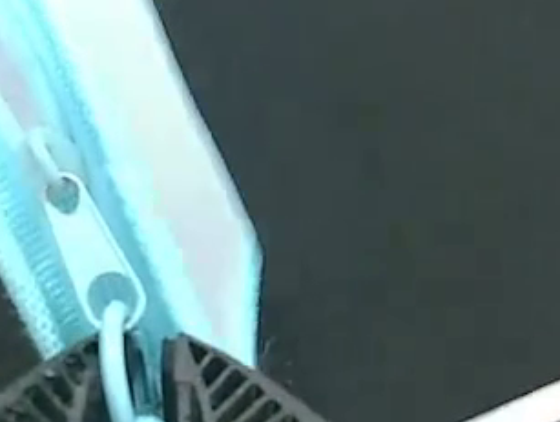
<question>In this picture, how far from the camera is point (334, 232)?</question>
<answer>33.0 cm.</answer>
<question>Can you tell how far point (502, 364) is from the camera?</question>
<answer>33.5 cm.</answer>
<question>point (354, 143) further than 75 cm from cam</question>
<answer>No.</answer>
